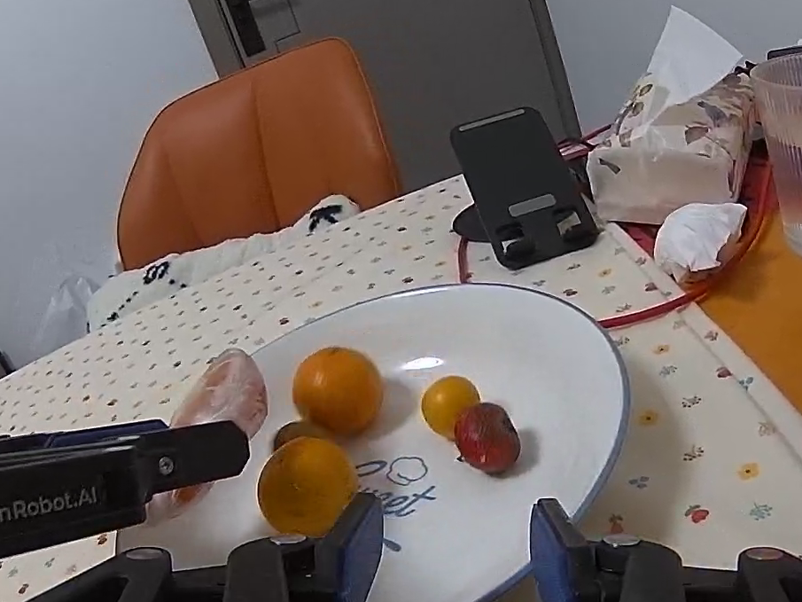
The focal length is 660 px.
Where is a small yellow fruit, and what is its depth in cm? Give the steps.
Pixel: (451, 405)
Endpoints: (429, 427), (465, 377)
Apparent size = √((465 - 429)² + (427 - 377)²) = 62 px
Real size ≈ 2.5 cm
Distance from the camera = focal length · real size / apparent size = 660 · 2.5 / 62 = 26.6 cm
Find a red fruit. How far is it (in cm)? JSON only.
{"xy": [486, 438], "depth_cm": 23.6}
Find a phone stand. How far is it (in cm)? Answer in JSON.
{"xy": [523, 183], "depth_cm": 41.6}
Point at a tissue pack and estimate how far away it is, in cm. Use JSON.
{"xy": [682, 139], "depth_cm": 35.3}
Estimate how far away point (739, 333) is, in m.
0.285
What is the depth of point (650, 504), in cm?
21.6
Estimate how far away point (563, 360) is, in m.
0.259
